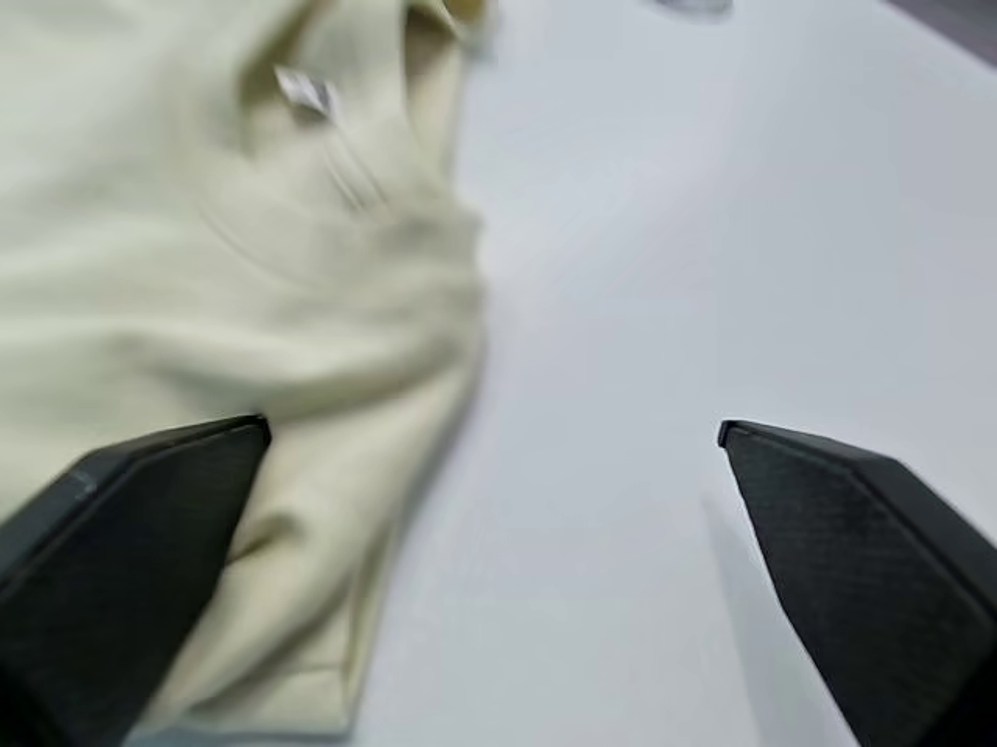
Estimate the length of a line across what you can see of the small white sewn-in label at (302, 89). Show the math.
Actual size ≈ 1.8 cm
Endpoints: (278, 79), (338, 105)
Apparent size = √((338 - 278)² + (105 - 79)²) = 65 px
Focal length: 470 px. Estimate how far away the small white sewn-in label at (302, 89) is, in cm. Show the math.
Depth = focal length × actual size / apparent size = 470 × 1.8 / 65 = 13.0 cm
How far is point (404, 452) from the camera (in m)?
0.094
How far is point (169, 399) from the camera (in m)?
0.092
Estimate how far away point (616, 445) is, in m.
0.114
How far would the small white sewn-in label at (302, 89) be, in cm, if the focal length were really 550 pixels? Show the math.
Depth = focal length × actual size / apparent size = 550 × 1.8 / 65 = 15.2 cm
